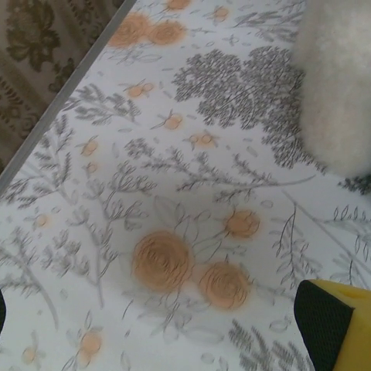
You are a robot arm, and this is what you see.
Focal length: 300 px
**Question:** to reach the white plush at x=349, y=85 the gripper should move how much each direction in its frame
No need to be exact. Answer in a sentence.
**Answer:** The TCP reaches the white plush at x=349, y=85 after a tool-frame translation of 102 mm right, 52 mm up and 88 mm forward.

